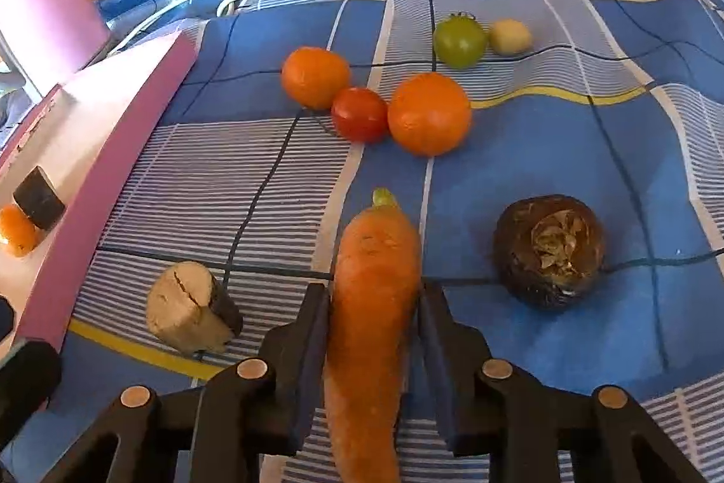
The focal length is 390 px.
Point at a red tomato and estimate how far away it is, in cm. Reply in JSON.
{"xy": [358, 111], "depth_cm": 18.7}
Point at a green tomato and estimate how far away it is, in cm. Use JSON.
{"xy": [461, 39], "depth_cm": 21.7}
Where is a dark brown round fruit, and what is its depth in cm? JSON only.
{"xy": [548, 240], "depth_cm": 11.8}
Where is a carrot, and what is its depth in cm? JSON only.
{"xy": [375, 284], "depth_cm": 11.4}
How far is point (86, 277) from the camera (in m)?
0.17
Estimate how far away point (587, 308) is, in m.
0.12
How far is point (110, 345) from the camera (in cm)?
13.9
